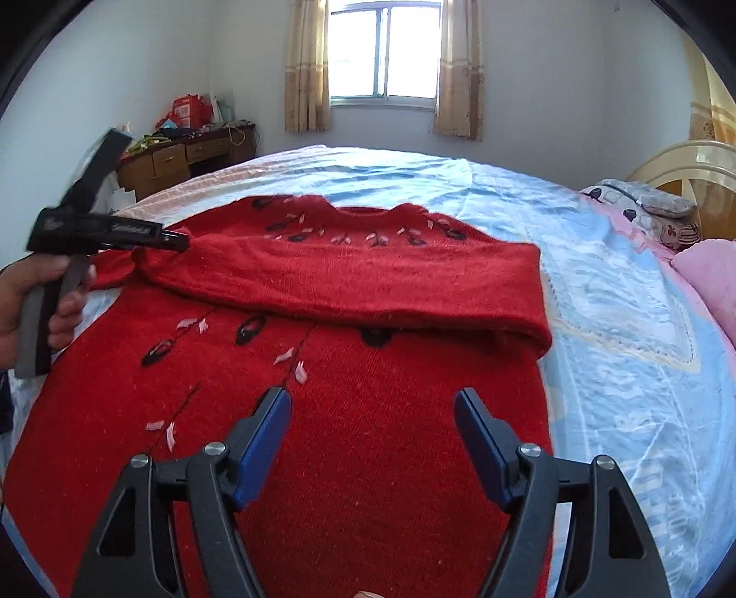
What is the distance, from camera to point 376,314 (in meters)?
0.168

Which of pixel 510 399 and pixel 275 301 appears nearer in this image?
pixel 510 399

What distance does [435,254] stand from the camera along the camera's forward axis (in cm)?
24.3

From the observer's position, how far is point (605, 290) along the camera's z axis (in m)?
0.240

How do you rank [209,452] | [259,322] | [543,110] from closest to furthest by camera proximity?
1. [209,452]
2. [259,322]
3. [543,110]

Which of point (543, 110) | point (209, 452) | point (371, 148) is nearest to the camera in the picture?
point (209, 452)

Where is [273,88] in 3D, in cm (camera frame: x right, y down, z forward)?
(-80.5, -188.5, 167.3)

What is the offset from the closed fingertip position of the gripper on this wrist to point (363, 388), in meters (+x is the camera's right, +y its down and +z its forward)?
(-0.004, -0.001, 0.008)

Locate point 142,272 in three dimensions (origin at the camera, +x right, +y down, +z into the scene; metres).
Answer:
(-0.220, -0.043, 0.206)

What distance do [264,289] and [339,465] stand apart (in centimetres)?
13.5

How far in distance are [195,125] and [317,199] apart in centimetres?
228.0

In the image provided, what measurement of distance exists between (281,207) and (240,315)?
0.204 m

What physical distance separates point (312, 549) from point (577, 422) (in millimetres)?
150

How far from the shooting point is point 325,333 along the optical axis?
0.554 ft

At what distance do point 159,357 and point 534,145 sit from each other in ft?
7.100

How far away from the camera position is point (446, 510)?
0.090m

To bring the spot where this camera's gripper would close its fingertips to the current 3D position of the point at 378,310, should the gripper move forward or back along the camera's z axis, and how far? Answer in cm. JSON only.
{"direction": "forward", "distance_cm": 4.1}

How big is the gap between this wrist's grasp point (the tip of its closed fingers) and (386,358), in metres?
0.029

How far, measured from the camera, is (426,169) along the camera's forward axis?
73.4 cm

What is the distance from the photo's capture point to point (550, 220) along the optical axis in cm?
42.4

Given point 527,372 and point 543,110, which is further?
point 543,110

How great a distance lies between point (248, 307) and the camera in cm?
18.4

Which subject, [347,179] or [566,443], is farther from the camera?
[347,179]

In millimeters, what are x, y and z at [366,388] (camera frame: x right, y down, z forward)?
(-2, 36, 138)

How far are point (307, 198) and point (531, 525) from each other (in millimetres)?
372

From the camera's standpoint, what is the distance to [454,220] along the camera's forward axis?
1.016ft

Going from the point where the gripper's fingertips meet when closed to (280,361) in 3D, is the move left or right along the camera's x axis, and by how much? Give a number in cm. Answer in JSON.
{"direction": "left", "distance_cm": 5.0}
